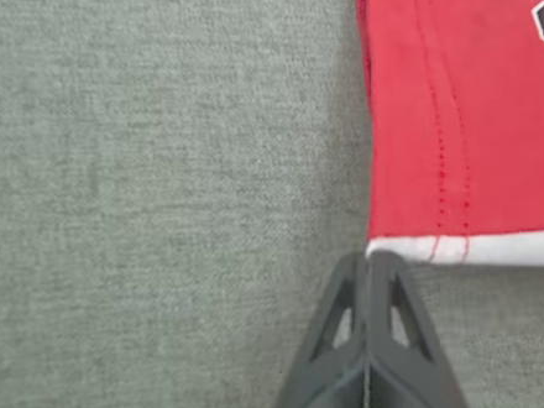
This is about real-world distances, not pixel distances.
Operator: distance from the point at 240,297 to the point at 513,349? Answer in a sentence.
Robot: I'd say 59 mm.
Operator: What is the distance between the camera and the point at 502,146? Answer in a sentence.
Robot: Its depth is about 123 mm.
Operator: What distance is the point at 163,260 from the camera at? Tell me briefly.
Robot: Roughly 119 mm.
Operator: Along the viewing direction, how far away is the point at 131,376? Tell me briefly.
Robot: Close to 110 mm.
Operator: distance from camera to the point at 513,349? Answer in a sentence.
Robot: It's about 124 mm away.
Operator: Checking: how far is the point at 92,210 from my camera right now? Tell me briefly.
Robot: 121 mm or so.
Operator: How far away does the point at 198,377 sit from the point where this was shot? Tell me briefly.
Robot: Close to 112 mm.
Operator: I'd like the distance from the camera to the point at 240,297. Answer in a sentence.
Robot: It's roughly 118 mm from the lens.
